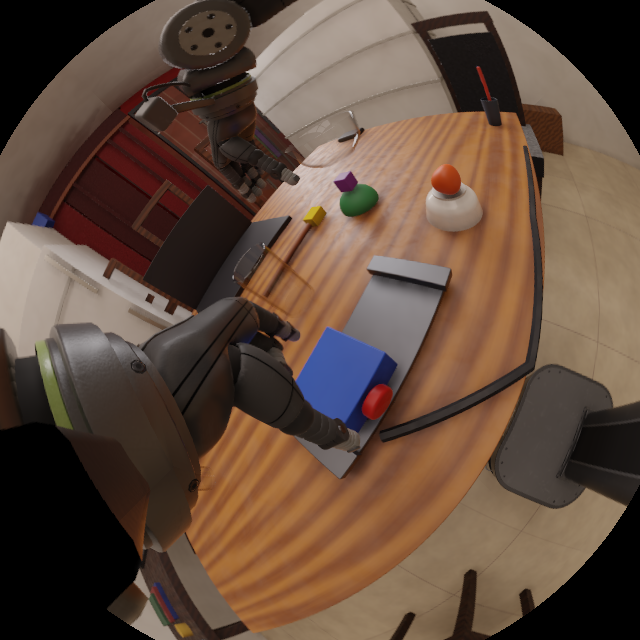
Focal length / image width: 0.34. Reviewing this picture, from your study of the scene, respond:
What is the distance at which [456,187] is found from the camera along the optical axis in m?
0.24

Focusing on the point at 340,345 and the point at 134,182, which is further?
the point at 134,182

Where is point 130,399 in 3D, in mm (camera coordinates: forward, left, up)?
(27, 34, -14)

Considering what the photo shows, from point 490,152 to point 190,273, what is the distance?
1.04m

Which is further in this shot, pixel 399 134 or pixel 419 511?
pixel 399 134

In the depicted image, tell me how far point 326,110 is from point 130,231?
7.066 ft

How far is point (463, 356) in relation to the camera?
218 millimetres

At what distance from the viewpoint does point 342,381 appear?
228mm

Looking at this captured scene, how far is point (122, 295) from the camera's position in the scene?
0.97 meters

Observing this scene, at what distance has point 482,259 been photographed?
244 millimetres

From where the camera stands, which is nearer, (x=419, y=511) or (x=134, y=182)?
(x=419, y=511)

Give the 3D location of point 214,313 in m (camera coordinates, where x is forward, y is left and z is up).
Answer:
(0.082, 0.044, 0.003)

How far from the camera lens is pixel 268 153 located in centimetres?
146.6

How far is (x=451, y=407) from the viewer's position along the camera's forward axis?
194 mm

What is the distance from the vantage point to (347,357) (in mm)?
238

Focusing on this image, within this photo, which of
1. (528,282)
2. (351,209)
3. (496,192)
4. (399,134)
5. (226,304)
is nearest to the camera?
(226,304)

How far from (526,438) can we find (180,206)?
2.95 m

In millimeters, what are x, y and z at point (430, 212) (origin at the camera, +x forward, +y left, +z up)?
(303, -187, 182)

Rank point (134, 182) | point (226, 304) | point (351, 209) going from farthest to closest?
point (134, 182) > point (351, 209) > point (226, 304)

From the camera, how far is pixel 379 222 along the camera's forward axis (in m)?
0.40

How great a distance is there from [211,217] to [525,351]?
96.2 centimetres

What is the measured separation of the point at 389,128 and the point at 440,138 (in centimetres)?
33.6

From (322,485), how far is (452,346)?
0.837ft
